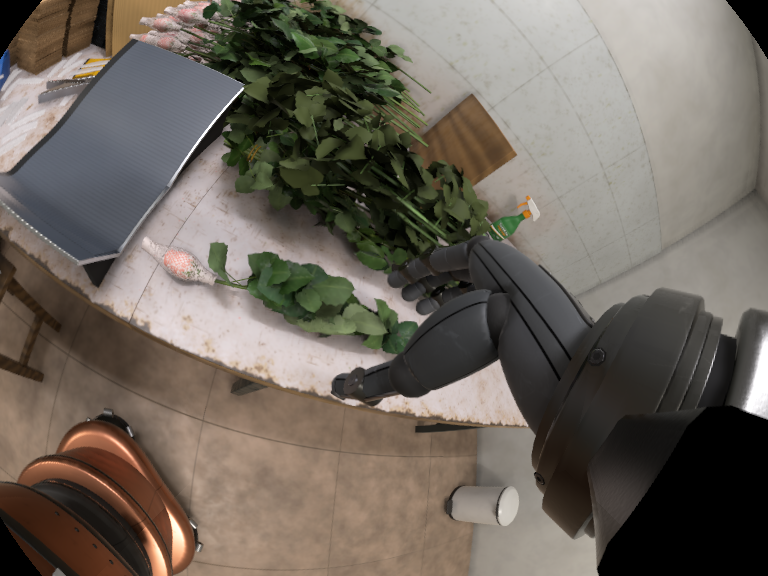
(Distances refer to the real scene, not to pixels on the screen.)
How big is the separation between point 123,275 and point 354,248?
0.37 metres

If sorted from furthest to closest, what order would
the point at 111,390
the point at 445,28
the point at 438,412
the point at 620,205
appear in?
the point at 620,205 → the point at 111,390 → the point at 445,28 → the point at 438,412

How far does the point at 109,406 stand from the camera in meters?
0.51

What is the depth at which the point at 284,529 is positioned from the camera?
0.71m

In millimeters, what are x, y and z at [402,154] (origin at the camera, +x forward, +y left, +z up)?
(321, -24, 174)

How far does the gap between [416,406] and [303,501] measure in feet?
2.87

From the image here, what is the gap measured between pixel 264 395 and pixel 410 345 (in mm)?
1067

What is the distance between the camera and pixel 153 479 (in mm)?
394

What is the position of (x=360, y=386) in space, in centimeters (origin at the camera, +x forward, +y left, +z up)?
(10.7, 1.0, -4.1)

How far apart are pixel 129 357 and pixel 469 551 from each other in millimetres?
2203

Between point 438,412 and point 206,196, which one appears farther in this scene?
point 438,412

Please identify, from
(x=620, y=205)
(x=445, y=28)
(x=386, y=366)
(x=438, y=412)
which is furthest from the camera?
(x=620, y=205)

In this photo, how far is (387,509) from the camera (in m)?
1.02

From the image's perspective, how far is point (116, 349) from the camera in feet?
2.00

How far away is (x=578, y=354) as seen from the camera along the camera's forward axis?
0.148 feet

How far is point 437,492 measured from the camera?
4.052ft

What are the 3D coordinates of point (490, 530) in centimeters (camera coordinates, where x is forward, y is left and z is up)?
(115.5, -69.7, -158.8)

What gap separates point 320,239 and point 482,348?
396 millimetres

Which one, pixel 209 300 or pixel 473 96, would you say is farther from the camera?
pixel 473 96

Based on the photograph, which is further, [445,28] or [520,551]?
[520,551]

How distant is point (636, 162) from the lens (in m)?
0.68

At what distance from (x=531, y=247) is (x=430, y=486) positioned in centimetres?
141.4

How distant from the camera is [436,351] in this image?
0.267ft
